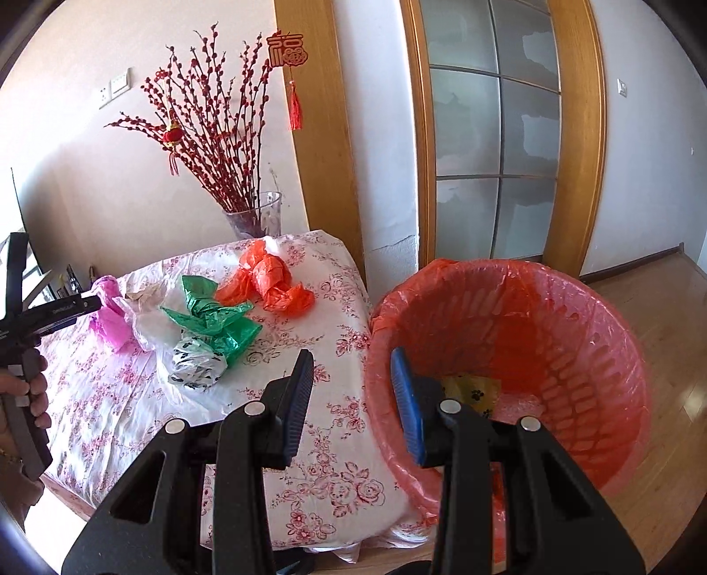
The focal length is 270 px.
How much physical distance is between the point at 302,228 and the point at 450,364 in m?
0.672

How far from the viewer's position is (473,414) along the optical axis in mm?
69

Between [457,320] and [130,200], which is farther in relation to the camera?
[130,200]

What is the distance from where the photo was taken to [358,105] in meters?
0.664

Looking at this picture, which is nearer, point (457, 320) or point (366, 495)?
point (366, 495)

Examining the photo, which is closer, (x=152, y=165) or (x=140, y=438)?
(x=140, y=438)

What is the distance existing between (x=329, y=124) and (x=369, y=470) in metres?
0.786

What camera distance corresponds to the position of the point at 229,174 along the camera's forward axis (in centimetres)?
47.7

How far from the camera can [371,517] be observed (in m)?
0.122

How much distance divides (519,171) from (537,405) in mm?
1267

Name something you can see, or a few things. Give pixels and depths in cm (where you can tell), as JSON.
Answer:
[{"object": "clear bag", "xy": [150, 325]}, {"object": "green bag", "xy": [212, 321], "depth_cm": 25.2}, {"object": "glass vase", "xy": [259, 217]}, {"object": "black-and-white wrapper", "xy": [197, 365], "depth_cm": 19.7}, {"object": "orange bag", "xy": [270, 283], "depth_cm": 28.6}, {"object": "red-lined trash basket", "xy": [575, 354], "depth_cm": 24.6}]

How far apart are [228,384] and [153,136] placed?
52.7 cm

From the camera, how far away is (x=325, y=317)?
0.278 m

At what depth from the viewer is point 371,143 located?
0.737m

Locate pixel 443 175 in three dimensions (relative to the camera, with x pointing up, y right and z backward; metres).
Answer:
(0.510, 0.415, -1.121)

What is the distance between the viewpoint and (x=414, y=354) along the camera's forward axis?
26.5 cm

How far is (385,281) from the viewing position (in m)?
1.029

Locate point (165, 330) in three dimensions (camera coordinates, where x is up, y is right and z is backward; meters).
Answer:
(-0.045, -0.197, -0.237)
